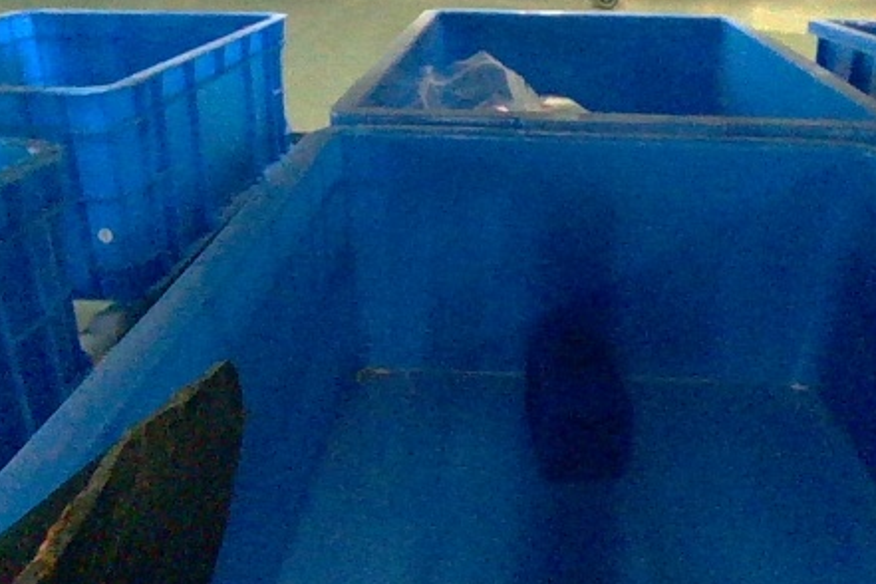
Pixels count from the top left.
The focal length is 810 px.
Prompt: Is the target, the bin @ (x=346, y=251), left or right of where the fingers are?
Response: left

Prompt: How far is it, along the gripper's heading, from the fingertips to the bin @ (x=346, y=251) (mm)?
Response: 326 mm

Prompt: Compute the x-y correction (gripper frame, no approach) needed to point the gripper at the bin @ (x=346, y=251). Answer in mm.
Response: left 97 mm; down 179 mm

